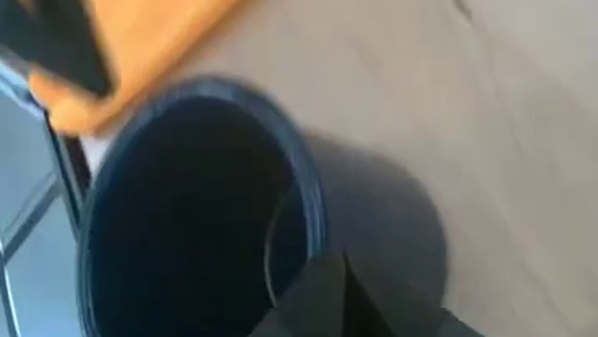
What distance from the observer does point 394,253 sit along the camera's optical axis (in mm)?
199

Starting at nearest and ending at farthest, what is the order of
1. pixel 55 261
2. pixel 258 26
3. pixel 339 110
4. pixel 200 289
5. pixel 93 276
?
pixel 93 276 → pixel 200 289 → pixel 339 110 → pixel 258 26 → pixel 55 261

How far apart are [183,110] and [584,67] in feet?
0.416

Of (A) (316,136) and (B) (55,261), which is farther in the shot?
(B) (55,261)

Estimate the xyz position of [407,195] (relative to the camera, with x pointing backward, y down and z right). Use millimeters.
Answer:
(-199, 10, 41)

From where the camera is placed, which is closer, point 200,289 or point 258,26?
point 200,289

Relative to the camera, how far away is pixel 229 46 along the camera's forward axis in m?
0.276

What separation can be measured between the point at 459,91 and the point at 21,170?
236.1 centimetres

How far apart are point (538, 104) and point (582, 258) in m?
0.051

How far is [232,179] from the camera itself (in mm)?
195

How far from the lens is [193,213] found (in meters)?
0.191

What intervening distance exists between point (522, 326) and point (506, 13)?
107 millimetres

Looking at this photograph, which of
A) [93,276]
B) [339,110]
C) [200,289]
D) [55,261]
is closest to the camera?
[93,276]

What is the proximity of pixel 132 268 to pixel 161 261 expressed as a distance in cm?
1.1

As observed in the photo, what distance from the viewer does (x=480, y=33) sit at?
0.191 metres

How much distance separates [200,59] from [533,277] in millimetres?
201

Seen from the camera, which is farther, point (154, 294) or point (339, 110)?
point (339, 110)

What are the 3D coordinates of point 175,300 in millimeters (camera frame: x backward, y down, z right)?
(-181, 46, -42)

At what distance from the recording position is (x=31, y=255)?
6.761 ft

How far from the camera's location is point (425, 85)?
0.661ft

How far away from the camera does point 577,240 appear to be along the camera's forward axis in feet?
0.529

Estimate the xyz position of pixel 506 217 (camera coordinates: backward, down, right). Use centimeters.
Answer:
(-17.5, 1.7, 6.9)

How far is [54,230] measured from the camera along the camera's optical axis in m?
1.971
